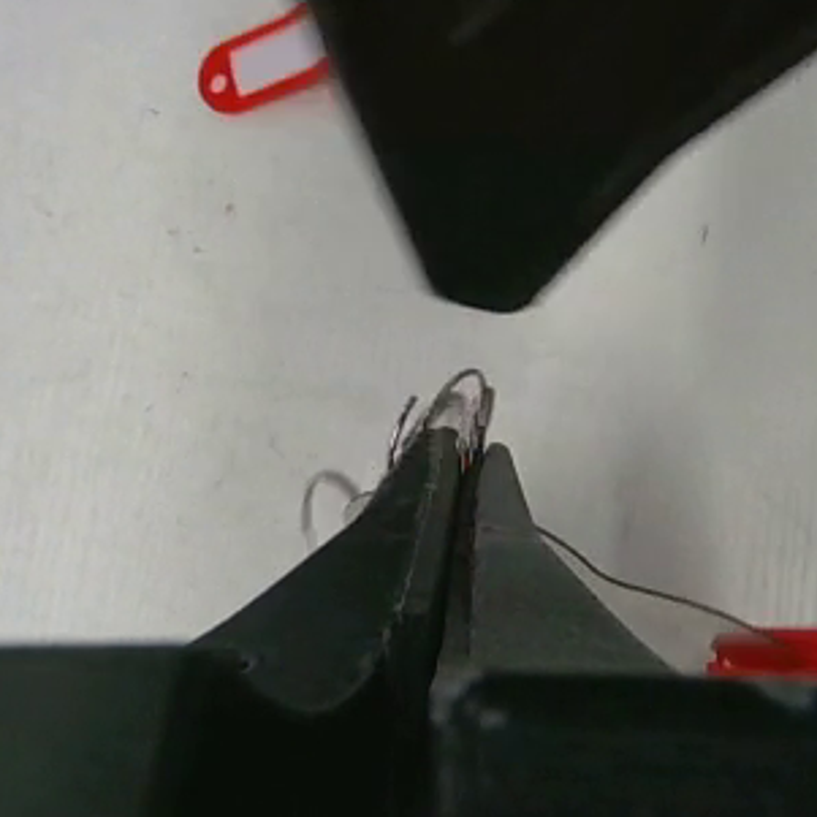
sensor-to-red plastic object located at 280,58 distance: 314 mm.
